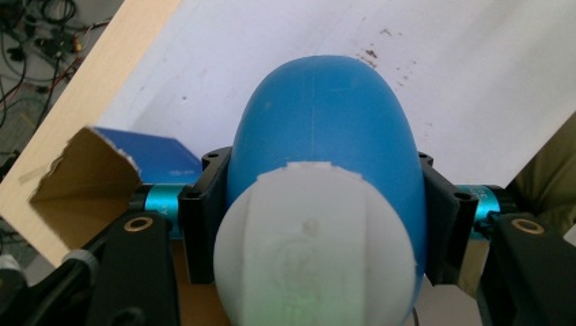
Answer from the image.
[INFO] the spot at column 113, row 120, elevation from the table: 0 mm.
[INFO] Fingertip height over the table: 287 mm.
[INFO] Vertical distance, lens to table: 400 mm.
